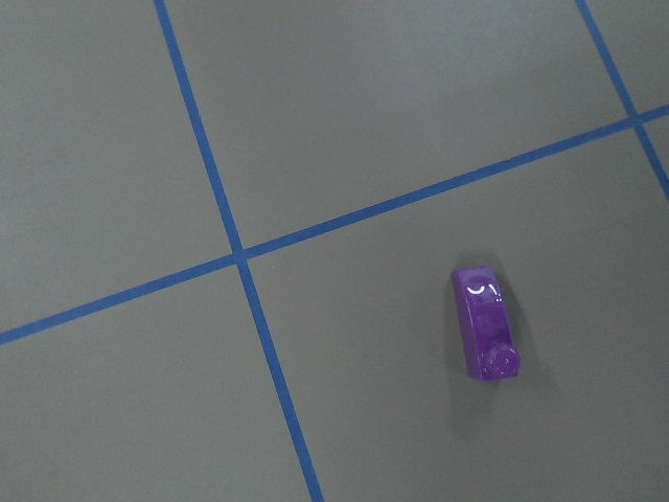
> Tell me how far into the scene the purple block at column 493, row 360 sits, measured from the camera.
37.9 centimetres
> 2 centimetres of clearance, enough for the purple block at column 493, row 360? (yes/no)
no
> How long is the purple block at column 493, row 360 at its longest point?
9.4 centimetres
